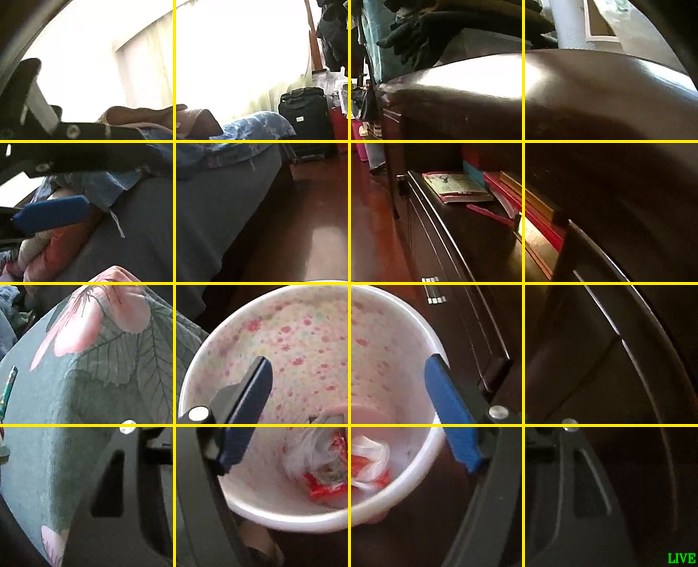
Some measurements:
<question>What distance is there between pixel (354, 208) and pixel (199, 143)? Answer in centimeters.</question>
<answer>89.4cm</answer>
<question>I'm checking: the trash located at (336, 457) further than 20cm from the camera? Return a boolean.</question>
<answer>true</answer>
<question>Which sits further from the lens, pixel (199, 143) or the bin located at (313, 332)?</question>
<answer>pixel (199, 143)</answer>
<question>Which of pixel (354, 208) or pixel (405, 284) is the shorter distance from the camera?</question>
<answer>pixel (405, 284)</answer>
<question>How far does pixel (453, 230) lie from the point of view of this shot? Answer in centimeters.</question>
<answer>42.5cm</answer>
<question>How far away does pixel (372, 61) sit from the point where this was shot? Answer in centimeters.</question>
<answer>66.2cm</answer>
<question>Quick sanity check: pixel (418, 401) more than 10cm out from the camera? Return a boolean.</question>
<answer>true</answer>
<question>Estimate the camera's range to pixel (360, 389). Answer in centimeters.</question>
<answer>36.6cm</answer>
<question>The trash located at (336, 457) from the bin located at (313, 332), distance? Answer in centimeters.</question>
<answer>17.5cm</answer>
